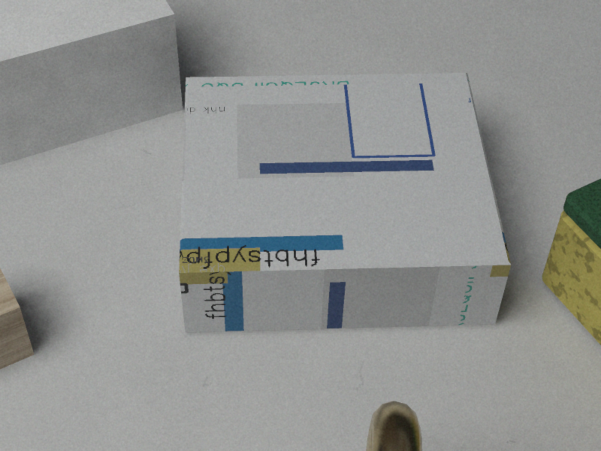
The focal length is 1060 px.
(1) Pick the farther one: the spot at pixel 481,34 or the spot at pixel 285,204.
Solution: The spot at pixel 481,34
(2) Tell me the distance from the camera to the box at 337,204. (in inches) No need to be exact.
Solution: 12 inches
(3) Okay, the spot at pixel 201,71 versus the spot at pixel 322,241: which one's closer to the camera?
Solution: The spot at pixel 322,241
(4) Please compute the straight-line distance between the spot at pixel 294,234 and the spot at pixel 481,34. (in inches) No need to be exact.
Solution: 6 inches
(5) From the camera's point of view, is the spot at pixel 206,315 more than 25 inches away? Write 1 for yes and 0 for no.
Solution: 0
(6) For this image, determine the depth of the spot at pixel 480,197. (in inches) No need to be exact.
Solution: 12 inches
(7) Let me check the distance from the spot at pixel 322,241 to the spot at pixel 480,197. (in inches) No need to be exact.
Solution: 2 inches
